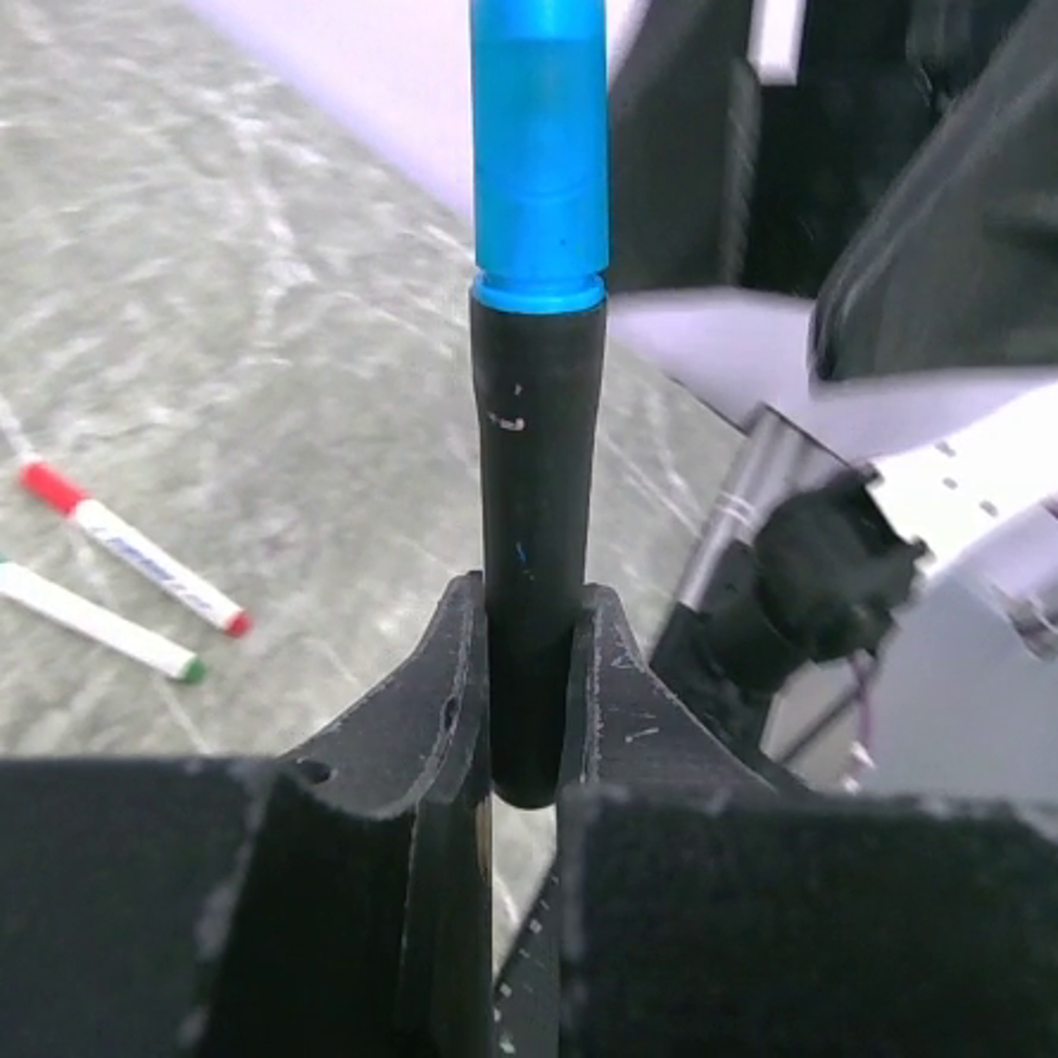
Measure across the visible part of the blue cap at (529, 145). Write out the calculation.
Physical size ≈ 1.5 cm
Edge pixels: (475, 146), (608, 145)
Apparent size = √((608 - 475)² + (146 - 145)²) = 133 px
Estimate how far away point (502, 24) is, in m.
0.095
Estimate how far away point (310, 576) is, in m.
0.471
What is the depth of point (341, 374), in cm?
57.5
